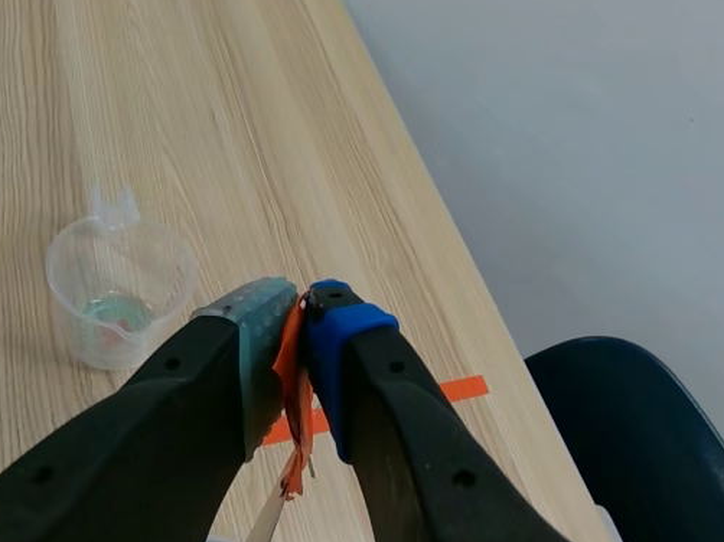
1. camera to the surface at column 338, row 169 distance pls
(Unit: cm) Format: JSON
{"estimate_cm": 64.3}
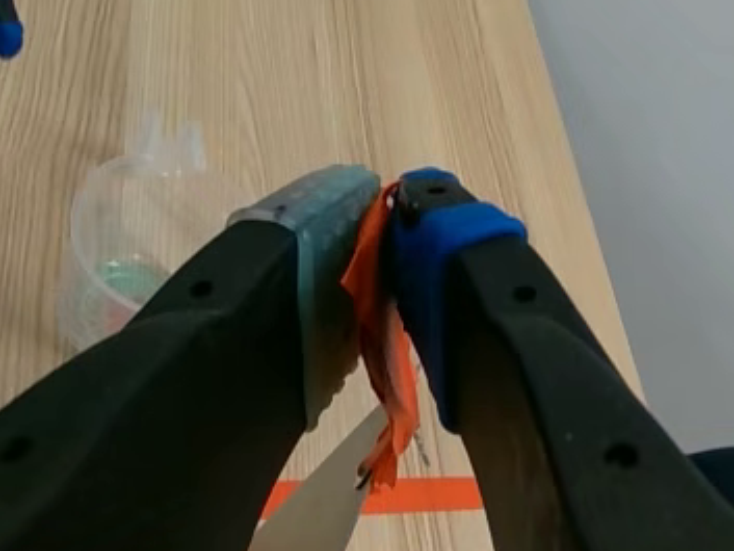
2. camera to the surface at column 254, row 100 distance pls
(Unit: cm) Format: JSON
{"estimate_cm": 58.3}
